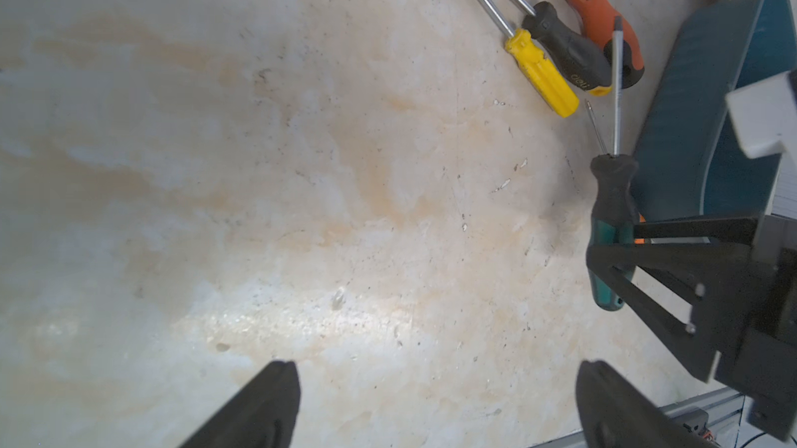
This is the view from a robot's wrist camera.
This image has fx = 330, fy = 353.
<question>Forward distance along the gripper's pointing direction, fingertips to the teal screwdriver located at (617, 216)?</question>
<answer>11.1 cm</answer>
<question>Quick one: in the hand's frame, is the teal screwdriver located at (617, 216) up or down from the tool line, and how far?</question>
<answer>down: 2.4 cm</answer>
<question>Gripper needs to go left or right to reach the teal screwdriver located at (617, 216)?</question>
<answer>right</answer>
